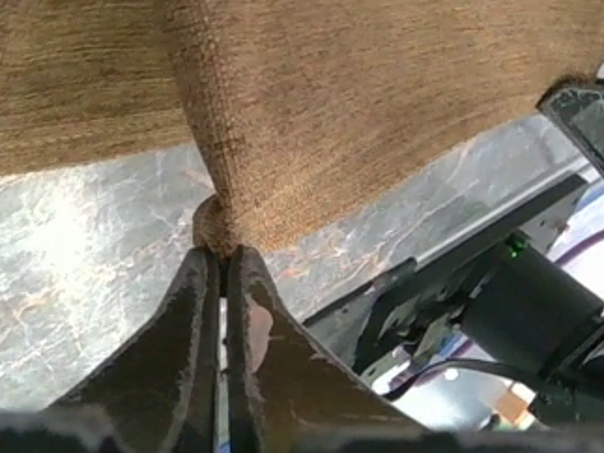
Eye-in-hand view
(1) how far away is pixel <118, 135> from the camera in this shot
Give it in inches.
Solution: About 7.0 in from the camera.
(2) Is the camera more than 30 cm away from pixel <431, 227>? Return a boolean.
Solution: True
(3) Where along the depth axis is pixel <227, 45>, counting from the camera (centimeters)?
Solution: The depth is 15.7 cm.
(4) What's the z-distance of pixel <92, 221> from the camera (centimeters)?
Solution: 20.3 cm or so.
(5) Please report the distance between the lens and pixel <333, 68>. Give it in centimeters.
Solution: Pixel <333, 68> sits about 19.8 cm away.
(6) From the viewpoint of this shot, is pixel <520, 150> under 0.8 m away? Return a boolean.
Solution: True
